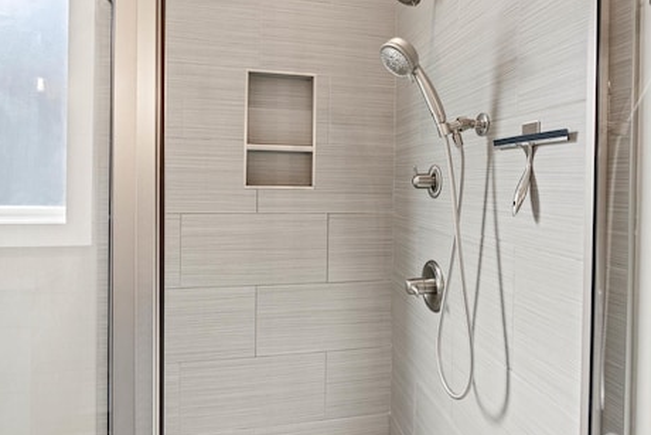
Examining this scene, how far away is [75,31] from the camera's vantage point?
71 centimetres

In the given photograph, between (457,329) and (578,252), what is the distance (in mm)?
537

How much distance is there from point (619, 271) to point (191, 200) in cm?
125

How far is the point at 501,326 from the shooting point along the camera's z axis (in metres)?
0.98

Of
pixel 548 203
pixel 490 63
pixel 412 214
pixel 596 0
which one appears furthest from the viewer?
pixel 412 214

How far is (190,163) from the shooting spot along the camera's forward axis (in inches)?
60.0

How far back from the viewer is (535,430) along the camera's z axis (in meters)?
0.86

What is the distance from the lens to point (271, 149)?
1.56m

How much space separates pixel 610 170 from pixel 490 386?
0.59 metres

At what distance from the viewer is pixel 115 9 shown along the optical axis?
645mm

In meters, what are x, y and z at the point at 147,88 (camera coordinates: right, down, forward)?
(-0.25, -0.19, 0.66)

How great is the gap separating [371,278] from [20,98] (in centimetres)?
125

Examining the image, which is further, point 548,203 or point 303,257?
point 303,257

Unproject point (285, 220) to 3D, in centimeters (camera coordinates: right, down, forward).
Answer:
(-14, 1, 160)

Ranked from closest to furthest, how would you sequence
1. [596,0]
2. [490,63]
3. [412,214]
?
[596,0]
[490,63]
[412,214]

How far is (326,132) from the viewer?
1.59 m

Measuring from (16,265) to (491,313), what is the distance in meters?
0.89

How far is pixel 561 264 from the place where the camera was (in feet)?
2.53

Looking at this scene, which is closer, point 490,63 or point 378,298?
point 490,63

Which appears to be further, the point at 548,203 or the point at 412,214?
the point at 412,214

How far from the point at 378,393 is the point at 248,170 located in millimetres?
942

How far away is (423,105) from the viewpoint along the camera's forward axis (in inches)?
54.5

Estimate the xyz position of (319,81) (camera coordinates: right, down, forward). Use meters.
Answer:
(-0.02, -0.48, 1.57)
